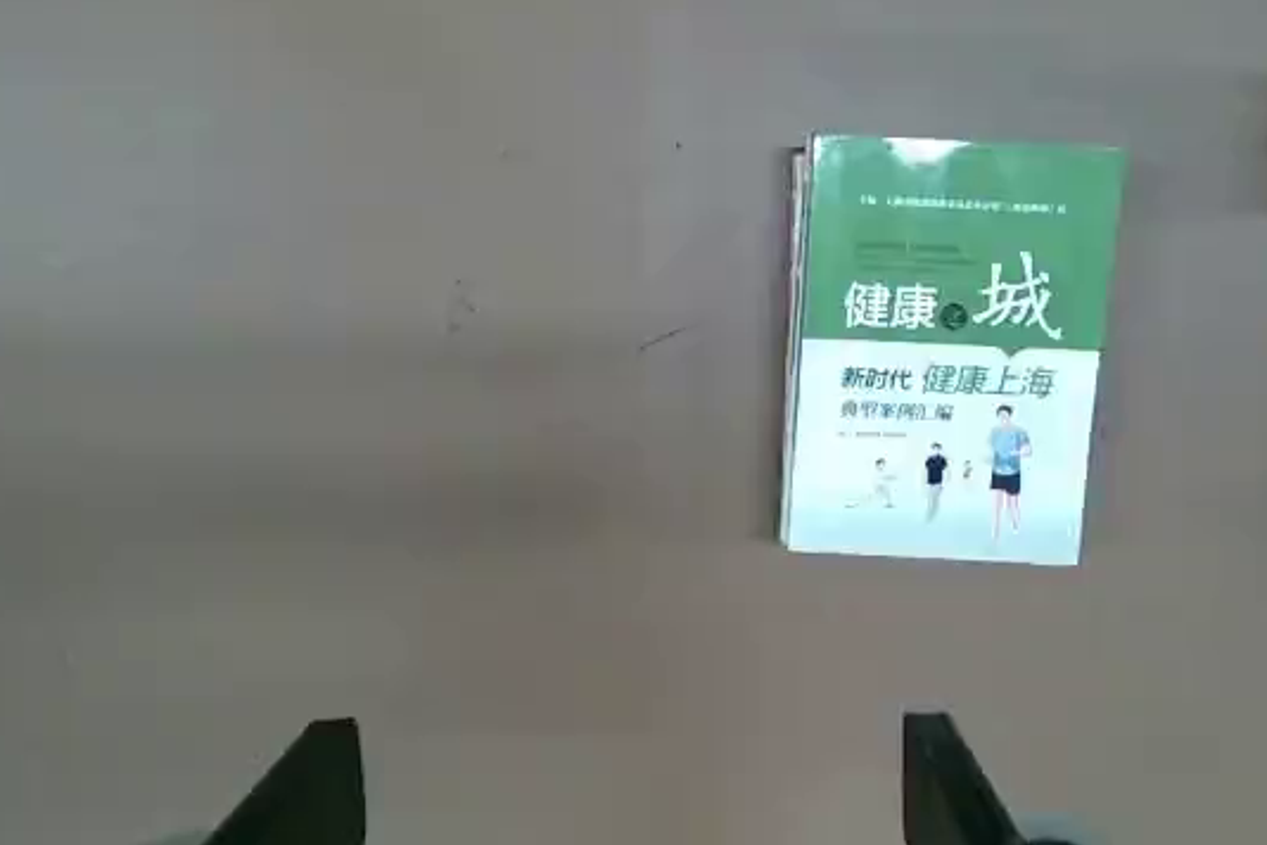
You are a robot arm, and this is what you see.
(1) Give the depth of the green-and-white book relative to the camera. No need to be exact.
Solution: It's 52cm away.
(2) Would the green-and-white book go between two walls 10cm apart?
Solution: No.
